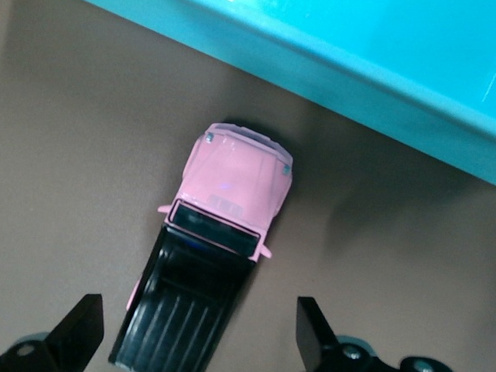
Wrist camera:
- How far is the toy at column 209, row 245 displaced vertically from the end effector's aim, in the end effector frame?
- Up 3.4cm
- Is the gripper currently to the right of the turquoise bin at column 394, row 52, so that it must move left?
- No
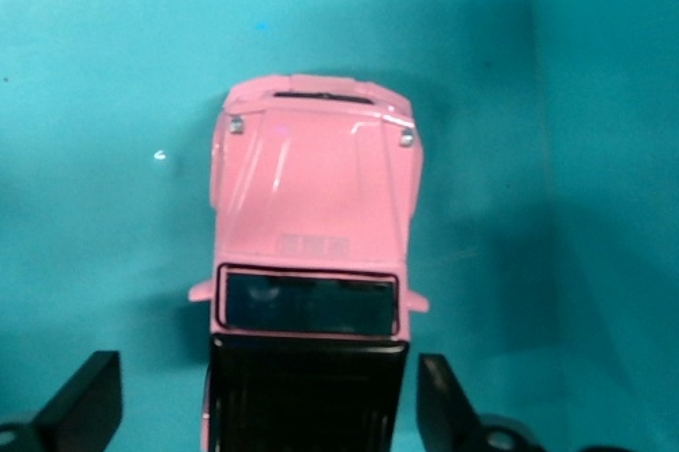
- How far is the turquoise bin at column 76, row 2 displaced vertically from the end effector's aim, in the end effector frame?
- Up 10.8cm
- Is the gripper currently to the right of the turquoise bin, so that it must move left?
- Yes
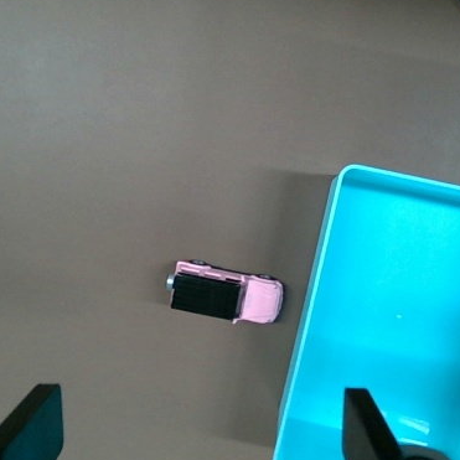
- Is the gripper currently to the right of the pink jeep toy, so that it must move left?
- Yes
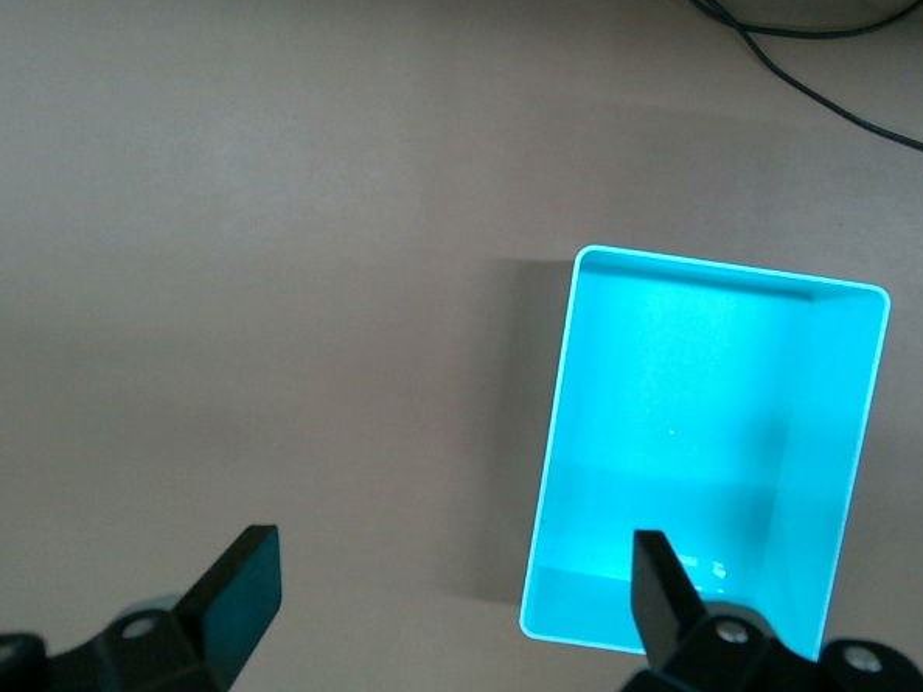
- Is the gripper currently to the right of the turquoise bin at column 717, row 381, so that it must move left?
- No
